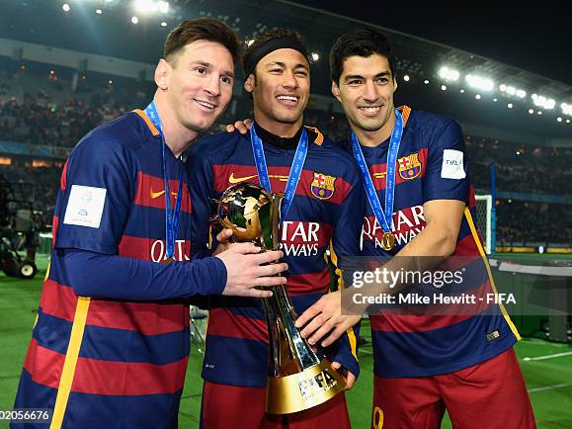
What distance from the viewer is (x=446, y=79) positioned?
27.9 metres

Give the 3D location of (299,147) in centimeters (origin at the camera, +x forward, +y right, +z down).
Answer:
(237, 6, -30)

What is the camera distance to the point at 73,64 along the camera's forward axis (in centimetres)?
2720

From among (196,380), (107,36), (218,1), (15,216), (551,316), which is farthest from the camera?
(107,36)

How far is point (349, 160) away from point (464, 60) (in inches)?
1082

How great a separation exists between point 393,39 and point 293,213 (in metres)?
23.6

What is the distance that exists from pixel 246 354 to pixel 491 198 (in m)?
10.0

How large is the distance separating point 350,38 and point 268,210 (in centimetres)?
111

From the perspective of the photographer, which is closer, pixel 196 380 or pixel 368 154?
pixel 368 154

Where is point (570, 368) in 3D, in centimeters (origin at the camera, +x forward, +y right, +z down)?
(611, 332, 180)

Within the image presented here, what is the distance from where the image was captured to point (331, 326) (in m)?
1.87

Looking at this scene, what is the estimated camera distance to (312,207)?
230 cm

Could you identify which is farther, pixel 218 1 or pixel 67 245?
pixel 218 1

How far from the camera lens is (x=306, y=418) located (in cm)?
212

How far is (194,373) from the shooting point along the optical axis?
17.6ft

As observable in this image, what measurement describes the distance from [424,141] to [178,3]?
807 inches

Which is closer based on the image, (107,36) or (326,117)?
(107,36)

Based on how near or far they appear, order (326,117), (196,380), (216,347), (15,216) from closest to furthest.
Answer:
1. (216,347)
2. (196,380)
3. (15,216)
4. (326,117)

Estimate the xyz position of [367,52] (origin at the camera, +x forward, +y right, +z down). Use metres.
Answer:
(2.40, 0.37, -0.74)

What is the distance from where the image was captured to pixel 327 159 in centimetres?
239

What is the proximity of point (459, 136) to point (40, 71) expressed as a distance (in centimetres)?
2927

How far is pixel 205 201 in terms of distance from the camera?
2.25 metres

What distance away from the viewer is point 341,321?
1.90 metres
